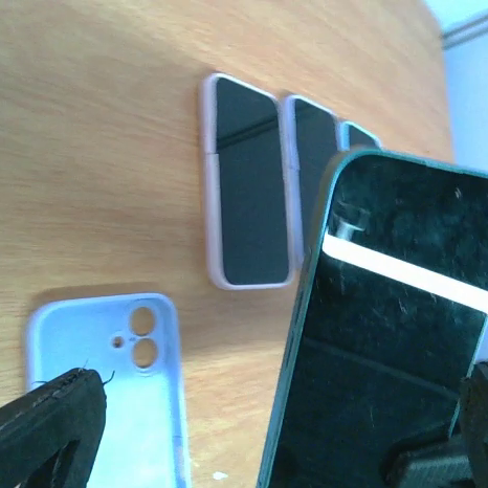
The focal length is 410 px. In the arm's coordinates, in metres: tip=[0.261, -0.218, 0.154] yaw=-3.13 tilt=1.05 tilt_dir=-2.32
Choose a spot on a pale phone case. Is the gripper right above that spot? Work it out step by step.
Pale phone case: pixel (141, 465)
Going straight down, the gripper lands at: (37, 364)
Error right in the picture ≈ 0.059 m
Error up in the picture ≈ -0.055 m
Picture right, in the arm's axes = (cos(yaw), sin(yaw)) = (cos(-3.13), sin(-3.13)) = (-1.000, -0.012)
Picture up, in the arm's axes = (-sin(yaw), cos(yaw)) = (0.012, -1.000)
Move = error right × picture right + error up × picture up = 0.059 × (-1.000, -0.012) + (-0.055) × (0.012, -1.000) = (-0.060, 0.054) m
Target = tip + move = (0.261, -0.218) + (-0.060, 0.054) = (0.201, -0.164) m
Distance to move = √((-0.060)² + 0.054²) = 0.081 m
Lined up (within 0.02 m)? 0.081 ≥ 0.02, so no
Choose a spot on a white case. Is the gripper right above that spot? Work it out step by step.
White case: pixel (206, 100)
Going straight down, the gripper lands at: (37, 364)
Error right in the picture ≈ 0.079 m
Error up in the picture ≈ 0.170 m
Picture right, in the arm's axes = (cos(yaw), sin(yaw)) = (cos(-3.13), sin(-3.13)) = (-1.000, -0.012)
Picture up, in the arm's axes = (-sin(yaw), cos(yaw)) = (0.012, -1.000)
Move = error right × picture right + error up × picture up = 0.079 × (-1.000, -0.012) + 0.170 × (0.012, -1.000) = (-0.077, -0.171) m
Target = tip + move = (0.261, -0.218) + (-0.077, -0.171) = (0.184, -0.389) m
Distance to move = √((-0.077)² + (-0.171)²) = 0.188 m
Lined up (within 0.02 m)? 0.188 ≥ 0.02, so no
